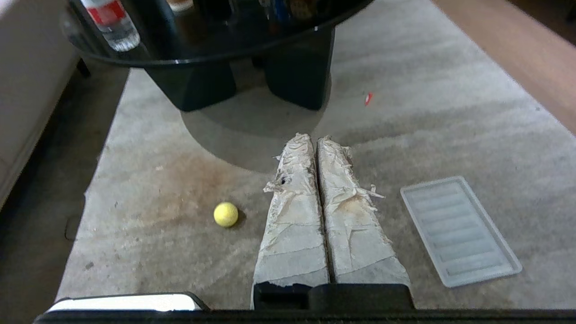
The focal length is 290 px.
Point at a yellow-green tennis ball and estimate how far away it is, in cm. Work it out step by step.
Location: (225, 210)
Opposite edges: (225, 202), (225, 227)
Size in the image = 227 - 202 = 25 px
Actual size ≈ 6.7 cm
Depth = focal length * actual size / size in the image = 290 * 6.7 / 25 = 77.7 cm
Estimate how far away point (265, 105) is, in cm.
111.5
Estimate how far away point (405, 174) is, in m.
0.853
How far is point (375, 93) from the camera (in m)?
1.079
